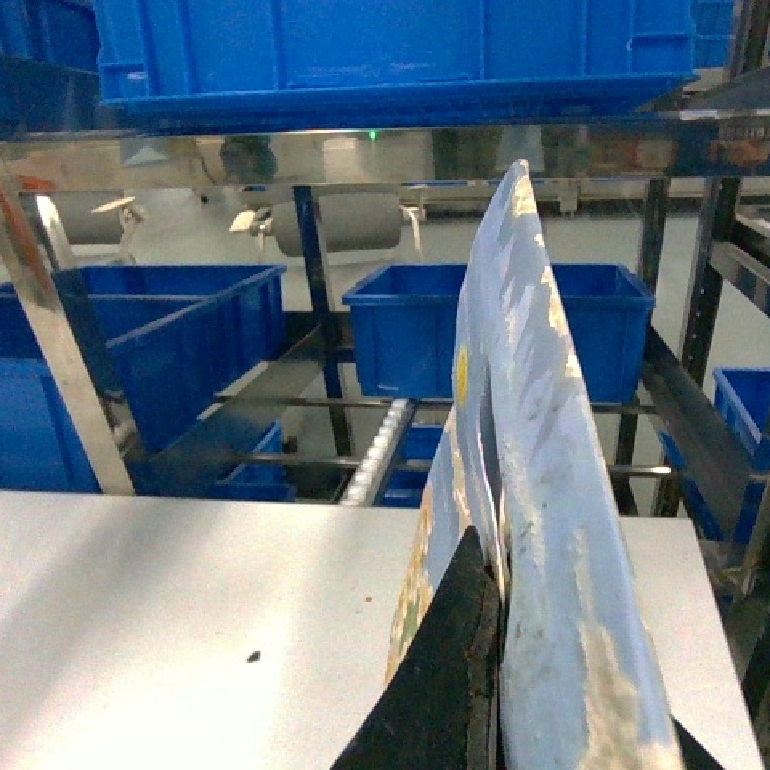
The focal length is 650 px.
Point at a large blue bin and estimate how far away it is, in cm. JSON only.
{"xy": [275, 63], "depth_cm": 42.4}
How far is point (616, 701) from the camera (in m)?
0.063
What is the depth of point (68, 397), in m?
0.605
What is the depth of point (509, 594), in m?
0.080
